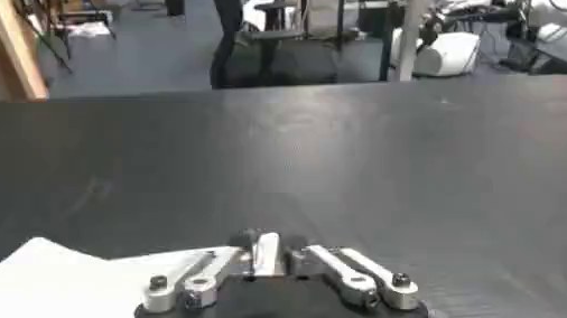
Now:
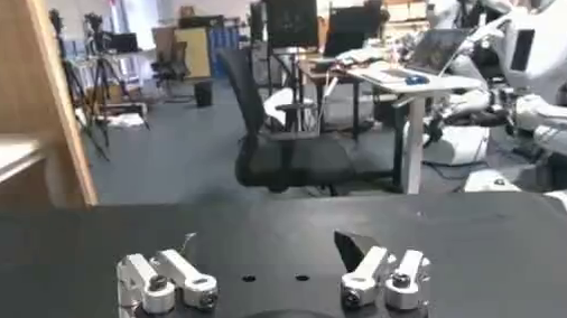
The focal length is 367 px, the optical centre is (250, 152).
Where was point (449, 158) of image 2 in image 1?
[436, 69]
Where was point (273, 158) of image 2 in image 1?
[252, 62]
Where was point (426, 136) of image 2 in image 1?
[419, 40]
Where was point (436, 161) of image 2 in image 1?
[423, 72]
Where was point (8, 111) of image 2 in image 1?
out of view
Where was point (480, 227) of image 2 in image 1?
[533, 111]
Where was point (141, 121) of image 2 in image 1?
[107, 30]
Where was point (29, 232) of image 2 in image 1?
out of view
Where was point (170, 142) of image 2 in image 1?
[140, 53]
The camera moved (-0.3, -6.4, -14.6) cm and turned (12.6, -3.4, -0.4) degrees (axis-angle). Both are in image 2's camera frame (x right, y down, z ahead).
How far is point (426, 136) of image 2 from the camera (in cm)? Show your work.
In image 1: (419, 40)
Lens distortion: small
With the camera's turn undone = (419, 40) rotated by (-12.6, 3.4, 0.4) degrees = (439, 123)
Disparity in x = 439 - 426 = 13 px
Pixels from centre = 439 - 250 = 189 px
Depth = (focal length × move right - pixels from centre × move ahead) / disparity = (367 × (-0.3) - 189 × (-14.6)) / 13 = (-110.1 - (-2759.4)) / 13 = 2649.3 / 13 = 203.8 cm
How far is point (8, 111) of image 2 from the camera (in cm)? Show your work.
In image 1: out of view, so can't triangulate
Estimated depth ≈ 144.2 cm
